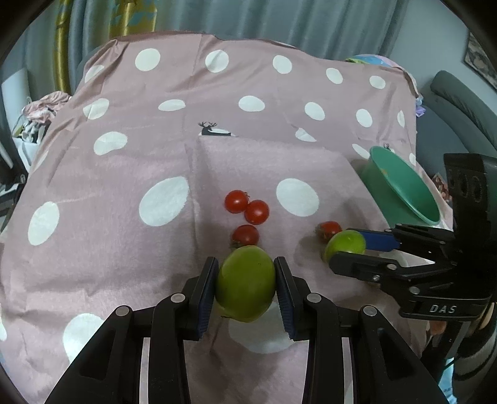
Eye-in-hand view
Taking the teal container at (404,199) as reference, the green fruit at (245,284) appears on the left side in the photo.
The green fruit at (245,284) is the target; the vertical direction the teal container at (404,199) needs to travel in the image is down.
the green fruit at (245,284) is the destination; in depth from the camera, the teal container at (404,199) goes closer
